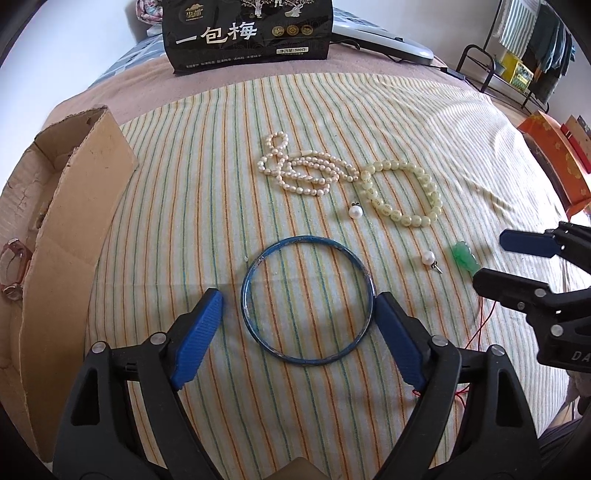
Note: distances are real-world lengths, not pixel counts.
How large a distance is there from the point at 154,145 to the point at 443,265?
247mm

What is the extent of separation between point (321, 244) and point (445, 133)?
0.192 m

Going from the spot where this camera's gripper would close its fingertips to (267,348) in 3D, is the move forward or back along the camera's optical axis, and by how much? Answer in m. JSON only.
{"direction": "back", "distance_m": 0.030}

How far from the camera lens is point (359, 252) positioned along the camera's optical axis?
0.128 metres

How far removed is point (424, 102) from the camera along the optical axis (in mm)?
215

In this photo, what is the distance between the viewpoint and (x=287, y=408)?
89 millimetres

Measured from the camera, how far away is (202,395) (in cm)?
8.8

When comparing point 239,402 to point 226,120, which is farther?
point 226,120

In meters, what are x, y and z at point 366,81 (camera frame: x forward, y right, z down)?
(0.225, 0.085, -0.186)

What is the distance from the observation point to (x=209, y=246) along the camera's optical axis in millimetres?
125

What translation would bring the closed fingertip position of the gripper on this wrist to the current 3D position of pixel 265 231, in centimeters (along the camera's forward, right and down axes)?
(0.0, -1.8, -3.5)

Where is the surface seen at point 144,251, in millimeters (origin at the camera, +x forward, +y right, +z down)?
(121, -96, 12)

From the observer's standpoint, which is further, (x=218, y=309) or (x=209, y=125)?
(x=209, y=125)

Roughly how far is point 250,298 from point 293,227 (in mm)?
47

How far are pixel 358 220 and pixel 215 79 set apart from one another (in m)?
0.248

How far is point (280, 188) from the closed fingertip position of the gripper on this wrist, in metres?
0.066

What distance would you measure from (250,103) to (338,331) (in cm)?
20.3

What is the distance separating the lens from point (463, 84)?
11.89 inches

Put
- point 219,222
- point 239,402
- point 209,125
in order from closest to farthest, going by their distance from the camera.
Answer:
point 239,402 < point 219,222 < point 209,125

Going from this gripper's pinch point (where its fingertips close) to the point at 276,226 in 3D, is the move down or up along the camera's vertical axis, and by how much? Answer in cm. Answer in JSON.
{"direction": "up", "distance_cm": 3.9}

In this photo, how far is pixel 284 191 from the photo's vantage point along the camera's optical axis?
5.66 inches

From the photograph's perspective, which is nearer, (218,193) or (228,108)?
(218,193)

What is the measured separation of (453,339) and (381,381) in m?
0.054

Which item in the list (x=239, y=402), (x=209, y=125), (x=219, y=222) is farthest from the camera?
(x=209, y=125)

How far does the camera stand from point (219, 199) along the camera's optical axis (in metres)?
0.140

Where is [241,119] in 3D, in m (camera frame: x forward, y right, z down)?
(0.178, -0.048, -0.100)

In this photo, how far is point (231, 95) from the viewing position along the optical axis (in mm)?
199
